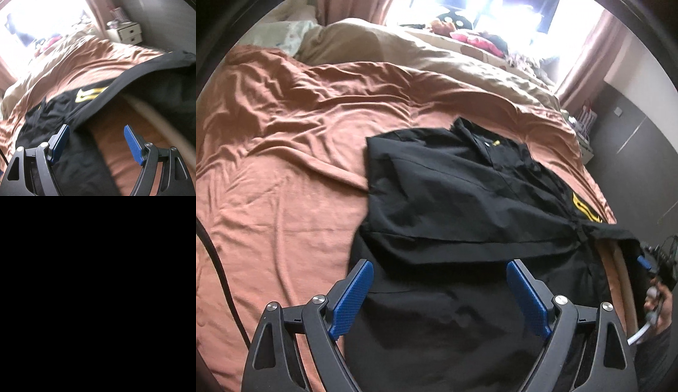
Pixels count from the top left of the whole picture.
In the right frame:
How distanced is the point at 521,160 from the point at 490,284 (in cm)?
35.4

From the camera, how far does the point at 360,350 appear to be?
5.64 inches

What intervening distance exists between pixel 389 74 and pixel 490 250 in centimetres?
58.4

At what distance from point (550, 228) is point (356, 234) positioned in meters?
0.347

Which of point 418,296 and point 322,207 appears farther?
point 322,207

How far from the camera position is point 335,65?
0.411 m

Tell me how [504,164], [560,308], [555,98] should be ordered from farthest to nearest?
[555,98], [504,164], [560,308]

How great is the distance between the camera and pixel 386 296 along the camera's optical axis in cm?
18.4

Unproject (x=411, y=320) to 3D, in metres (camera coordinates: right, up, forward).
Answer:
(-0.029, -0.123, 0.178)

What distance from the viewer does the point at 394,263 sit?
21.2 cm

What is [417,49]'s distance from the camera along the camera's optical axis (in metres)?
0.599

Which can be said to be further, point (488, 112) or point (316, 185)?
point (488, 112)

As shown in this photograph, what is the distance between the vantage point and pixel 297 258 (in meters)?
0.183

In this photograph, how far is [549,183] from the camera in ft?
1.480

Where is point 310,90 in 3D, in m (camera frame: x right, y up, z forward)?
(-0.346, 0.324, 0.340)

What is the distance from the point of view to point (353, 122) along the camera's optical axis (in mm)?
369

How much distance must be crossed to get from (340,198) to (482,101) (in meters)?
0.541
